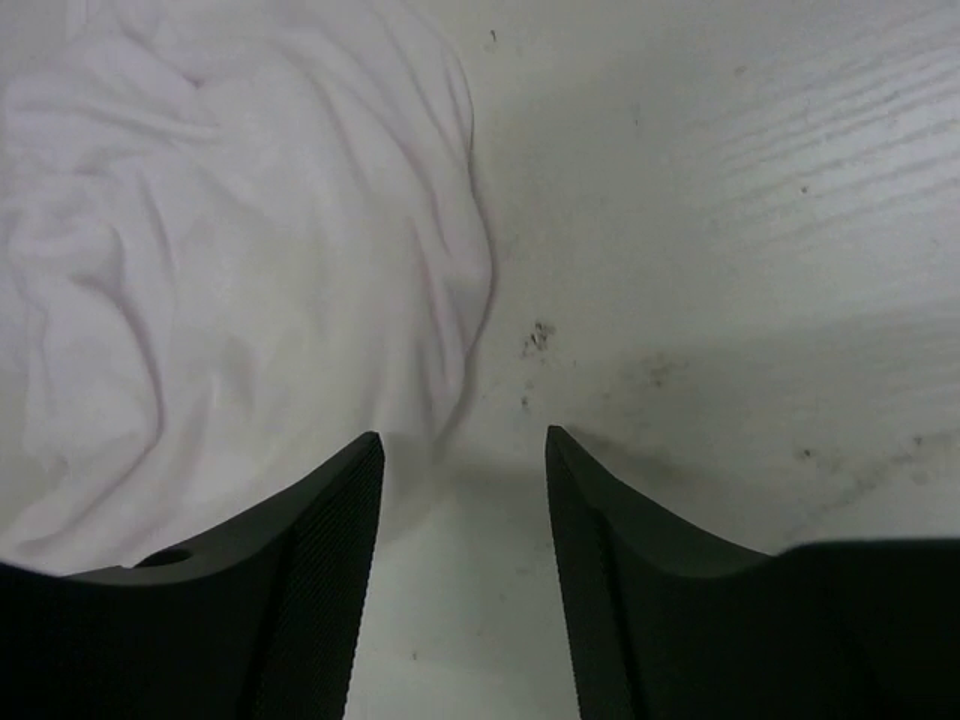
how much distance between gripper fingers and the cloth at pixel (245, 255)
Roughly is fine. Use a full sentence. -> The gap from the gripper tips to the cloth at pixel (245, 255) is around 12 cm.
